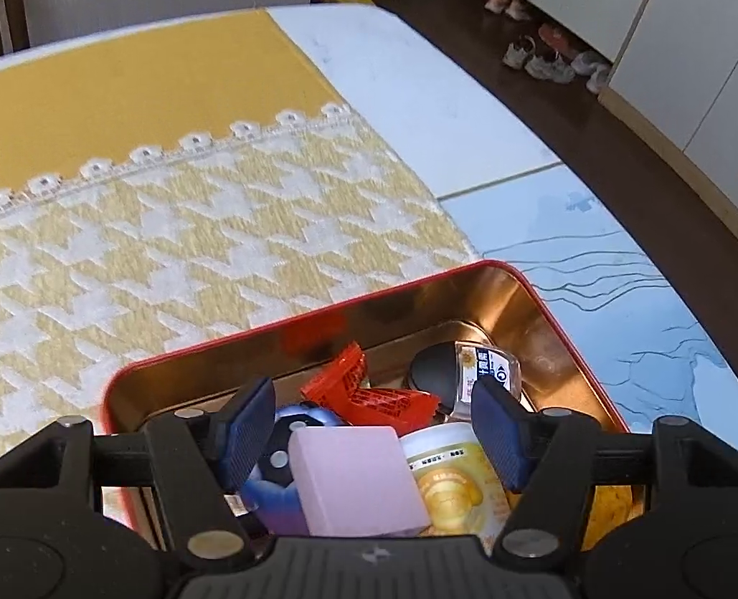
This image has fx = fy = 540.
Find the distance between the surface at (590,273) and the camera. Answer in cm. Number only.

33.1

Is the distance from the camera to the surface at (607,471) greater than the distance to the surface at (441,40)? (yes/no)

No

If I'm looking through this camera, how far away is the surface at (296,527), in cm? Number only.

16.7

What's the straight distance from the surface at (296,527) over to the surface at (590,273), in cm? Number only.

25.3

